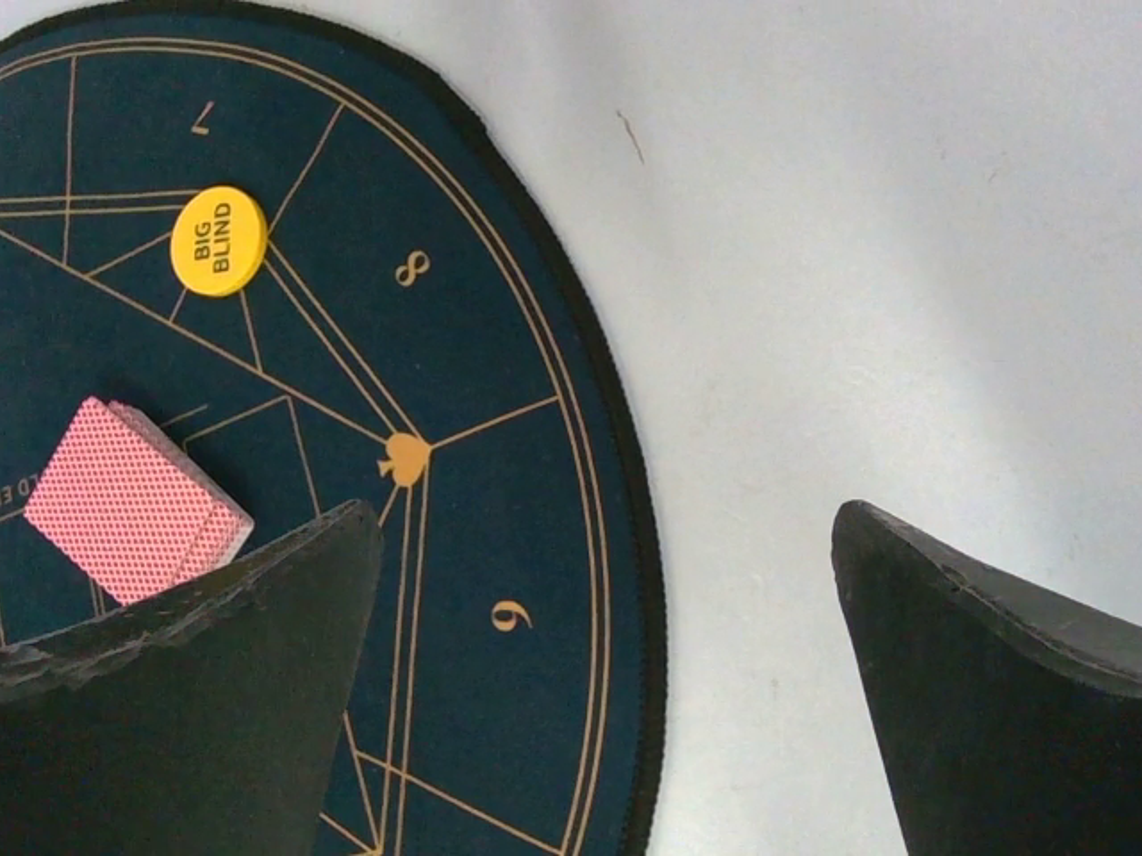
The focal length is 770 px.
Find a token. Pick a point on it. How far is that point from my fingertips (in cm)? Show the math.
Where the fingertips would meet: at (602, 521), depth ~ 14.9 cm
Token: at (218, 241), depth ~ 34.6 cm
Ahead = object depth - fingertip depth = 34.6 - 14.9 = 19.7 cm
Right of the fingertips ~ -17.5 cm
Down from the fingertips ~ -10.3 cm
Total distance = sqrt(ahead**2 + right**2 + down**2) = sqrt(19.7**2 + (-17.5)**2 + (-10.3)**2) = 28.3 cm
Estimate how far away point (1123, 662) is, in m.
0.073
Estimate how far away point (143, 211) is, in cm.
36.6
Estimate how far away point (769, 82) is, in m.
0.292
